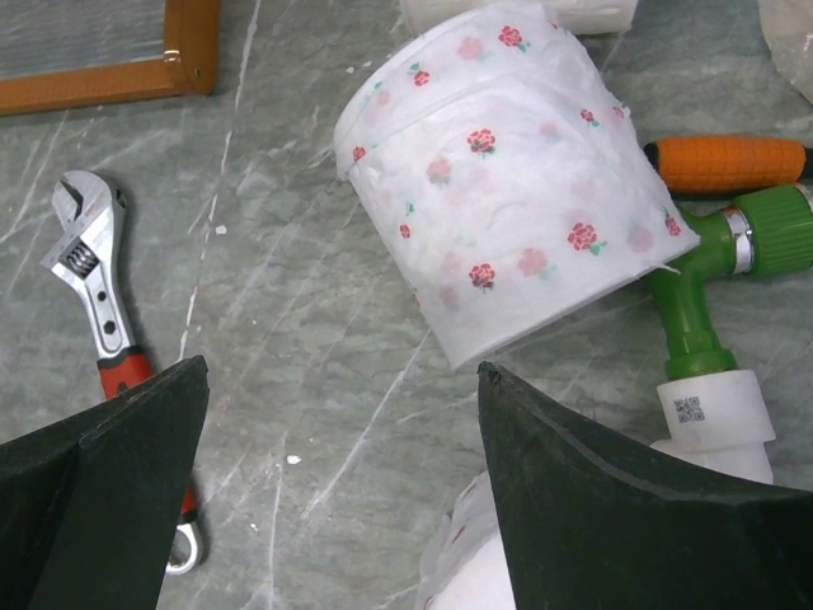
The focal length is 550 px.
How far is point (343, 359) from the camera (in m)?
0.310
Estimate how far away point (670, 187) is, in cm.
25.6
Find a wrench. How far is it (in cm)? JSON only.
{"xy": [89, 200], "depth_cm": 34.4}
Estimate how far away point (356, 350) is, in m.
0.309
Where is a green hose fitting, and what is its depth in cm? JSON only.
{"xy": [766, 235], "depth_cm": 23.0}
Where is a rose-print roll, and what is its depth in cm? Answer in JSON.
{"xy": [493, 164], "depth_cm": 19.4}
